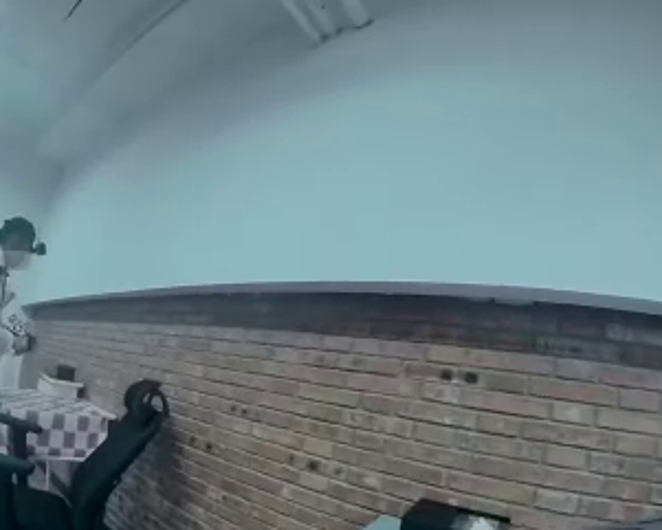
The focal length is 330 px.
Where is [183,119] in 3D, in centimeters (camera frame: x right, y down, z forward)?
(-91.6, -95.6, 211.2)

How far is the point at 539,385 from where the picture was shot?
74.2cm

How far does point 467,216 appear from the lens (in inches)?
35.79

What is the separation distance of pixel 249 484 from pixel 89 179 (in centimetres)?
312.8

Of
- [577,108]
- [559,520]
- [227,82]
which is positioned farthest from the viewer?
[227,82]

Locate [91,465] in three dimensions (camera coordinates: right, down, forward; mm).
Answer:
(-1009, 727, 1032)

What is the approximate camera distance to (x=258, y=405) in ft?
3.73

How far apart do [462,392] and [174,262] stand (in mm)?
1330

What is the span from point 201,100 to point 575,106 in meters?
2.01

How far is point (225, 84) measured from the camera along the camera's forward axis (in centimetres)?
201.4

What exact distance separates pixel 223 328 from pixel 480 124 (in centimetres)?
121.5

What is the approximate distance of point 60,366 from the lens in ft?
5.91

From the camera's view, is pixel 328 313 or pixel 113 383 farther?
pixel 113 383

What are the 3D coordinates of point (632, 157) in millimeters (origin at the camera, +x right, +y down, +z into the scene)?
(806, -366, 758)

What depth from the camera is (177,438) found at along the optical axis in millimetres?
1279

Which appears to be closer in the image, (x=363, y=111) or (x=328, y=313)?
(x=328, y=313)

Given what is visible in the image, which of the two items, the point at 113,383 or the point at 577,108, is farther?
the point at 113,383

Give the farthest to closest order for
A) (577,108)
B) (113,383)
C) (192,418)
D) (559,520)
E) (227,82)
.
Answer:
(227,82) → (113,383) → (192,418) → (577,108) → (559,520)

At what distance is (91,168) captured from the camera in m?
2.96

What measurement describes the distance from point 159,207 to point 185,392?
1.02m

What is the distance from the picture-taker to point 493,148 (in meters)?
0.97

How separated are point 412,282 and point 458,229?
19.4cm

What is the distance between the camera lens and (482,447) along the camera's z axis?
735 millimetres
